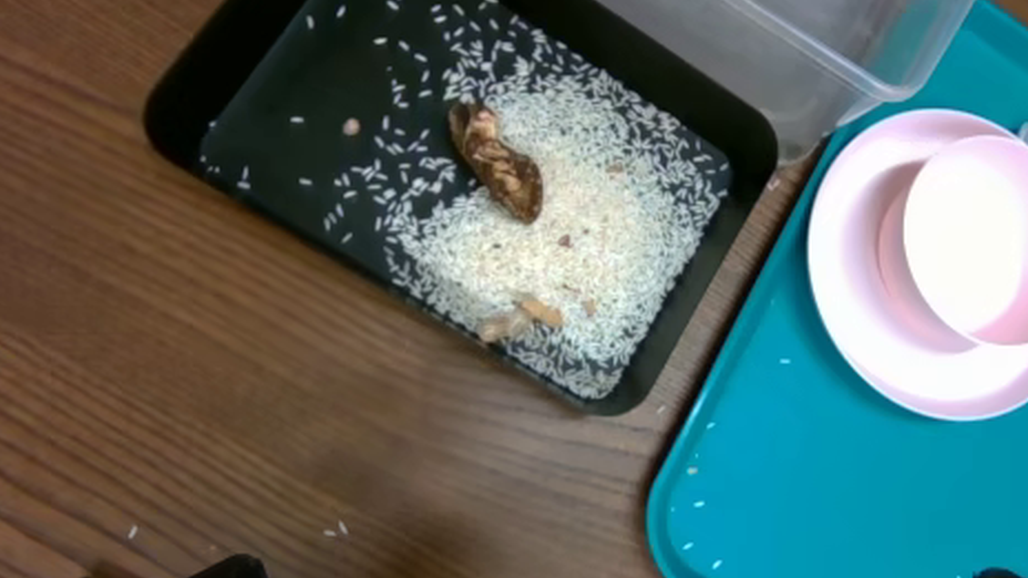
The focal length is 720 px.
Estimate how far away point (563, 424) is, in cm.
38.7
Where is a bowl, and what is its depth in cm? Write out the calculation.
Pixel: (995, 218)
Opposite edges: (996, 138), (996, 344)
Size in the image = 344 - 138 = 206 px
Physical size ≈ 11.7 cm
Distance from the camera = focal length * physical size / size in the image = 720 * 11.7 / 206 = 40.9 cm
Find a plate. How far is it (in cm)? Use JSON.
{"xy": [955, 384], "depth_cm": 42.0}
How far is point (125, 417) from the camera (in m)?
0.344
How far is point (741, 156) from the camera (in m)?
0.409
